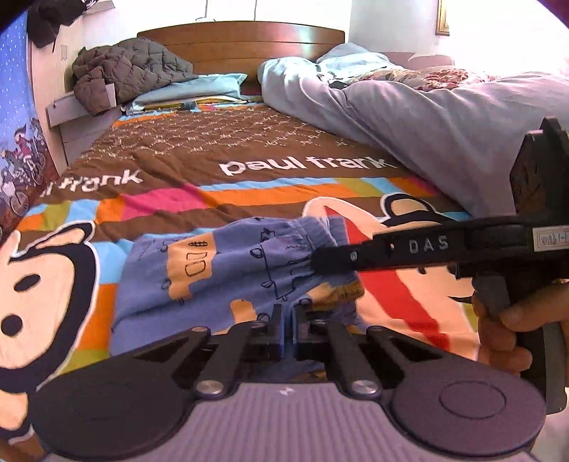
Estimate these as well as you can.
From the camera's point of view, is the surface at [438, 136] or the surface at [295, 69] farther away?
surface at [295, 69]
What's the distance from my viewpoint to the grey duvet located at [444, 117], in cm? A rough figure will do. Just the number.
40
camera to the cartoon bedspread located at [249, 192] distance pls
(in cm) A rough figure will do. Just the number.
45
is the surface at [350, 185] closer than 100 centimeters to the camera
(Y/N)
Y.
Where in the image do you see a quilted brown jacket, and how far from the camera (in cm)?
[124, 75], 92 centimeters
